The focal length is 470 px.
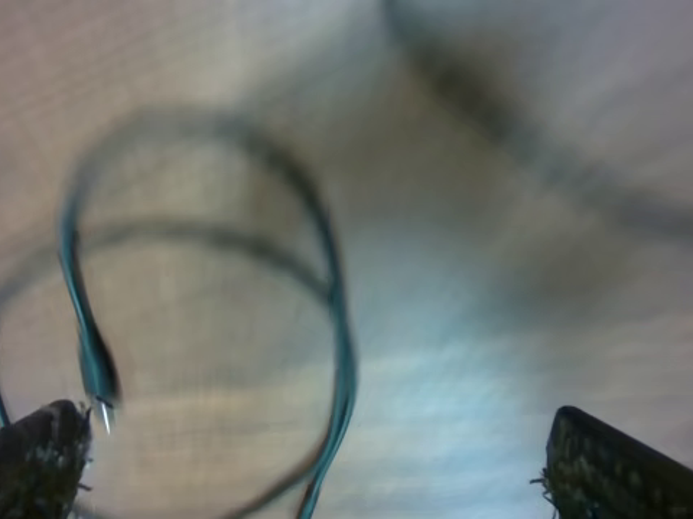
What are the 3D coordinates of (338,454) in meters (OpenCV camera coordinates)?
(-0.004, 0.089, 0.213)

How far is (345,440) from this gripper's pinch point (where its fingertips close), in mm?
122

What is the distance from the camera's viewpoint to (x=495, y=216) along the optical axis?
15.4 centimetres

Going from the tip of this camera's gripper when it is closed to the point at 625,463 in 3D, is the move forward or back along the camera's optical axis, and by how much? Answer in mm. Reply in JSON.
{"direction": "back", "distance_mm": 20}

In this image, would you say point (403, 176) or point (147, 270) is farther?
point (147, 270)

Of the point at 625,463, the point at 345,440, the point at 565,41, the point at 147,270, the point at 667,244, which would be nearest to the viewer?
the point at 625,463

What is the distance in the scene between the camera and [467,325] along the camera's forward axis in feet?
0.569

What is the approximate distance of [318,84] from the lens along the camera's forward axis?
144mm

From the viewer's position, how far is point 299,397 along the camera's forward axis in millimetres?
201

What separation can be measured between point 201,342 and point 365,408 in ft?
0.246

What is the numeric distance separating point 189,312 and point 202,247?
1.23 inches

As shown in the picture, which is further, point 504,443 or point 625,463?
point 504,443

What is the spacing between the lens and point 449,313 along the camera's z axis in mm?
172

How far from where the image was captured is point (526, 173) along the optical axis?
147 mm

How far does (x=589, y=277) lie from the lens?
159 mm

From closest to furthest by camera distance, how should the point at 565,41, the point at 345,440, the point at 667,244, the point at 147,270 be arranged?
the point at 565,41, the point at 667,244, the point at 147,270, the point at 345,440

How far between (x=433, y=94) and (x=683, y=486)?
11.1 cm

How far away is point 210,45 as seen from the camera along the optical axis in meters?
0.143

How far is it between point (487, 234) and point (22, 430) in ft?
0.443

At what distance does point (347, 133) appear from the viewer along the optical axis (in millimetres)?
149

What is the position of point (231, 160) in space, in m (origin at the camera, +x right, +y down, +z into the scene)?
(-0.039, -0.034, 0.158)

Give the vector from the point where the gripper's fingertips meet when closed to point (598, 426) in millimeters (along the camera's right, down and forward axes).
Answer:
(50, -5, -10)

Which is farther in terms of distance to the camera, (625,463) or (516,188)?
(516,188)

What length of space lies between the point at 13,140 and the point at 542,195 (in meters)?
0.187

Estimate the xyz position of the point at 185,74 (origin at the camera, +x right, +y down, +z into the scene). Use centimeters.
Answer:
(-5.2, -6.0, 14.8)

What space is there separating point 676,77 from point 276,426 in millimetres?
192

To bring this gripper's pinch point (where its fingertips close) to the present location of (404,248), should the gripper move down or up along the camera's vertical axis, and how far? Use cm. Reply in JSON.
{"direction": "up", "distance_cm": 3.8}
